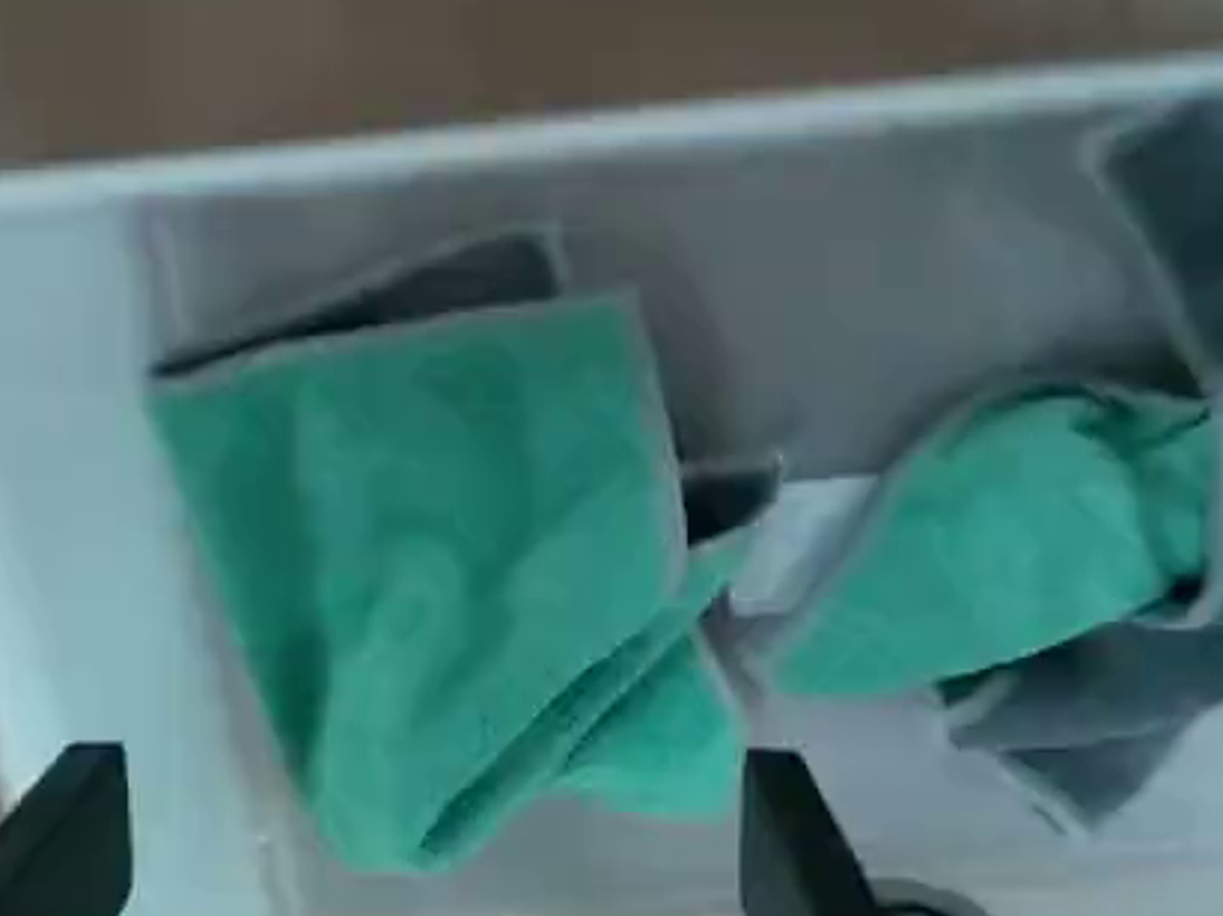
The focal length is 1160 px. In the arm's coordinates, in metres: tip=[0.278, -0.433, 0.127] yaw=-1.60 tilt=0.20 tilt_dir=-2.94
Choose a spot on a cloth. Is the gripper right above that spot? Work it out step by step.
Cloth: pixel (441, 518)
Spot straight below the gripper: (449, 492)
Offset right in the picture ≈ -0.002 m
Offset up in the picture ≈ -0.006 m
Picture right, in the arm's axes = (cos(yaw), sin(yaw)) = (cos(-1.60), sin(-1.60)) = (-0.029, -1.000)
Picture up, in the arm's axes = (-sin(yaw), cos(yaw)) = (1.000, -0.029)
Move = offset right × picture right + offset up × picture up = -0.002 × (-0.029, -1.000) + (-0.006) × (1.000, -0.029) = (-0.006, 0.002) m
New position = tip + move = (0.278, -0.433) + (-0.006, 0.002) = (0.272, -0.431) m
Length of the move = √((-0.006)² + 0.002²) = 0.006 m
Lined up (within 0.02 m)? 0.006 < 0.02, so yes
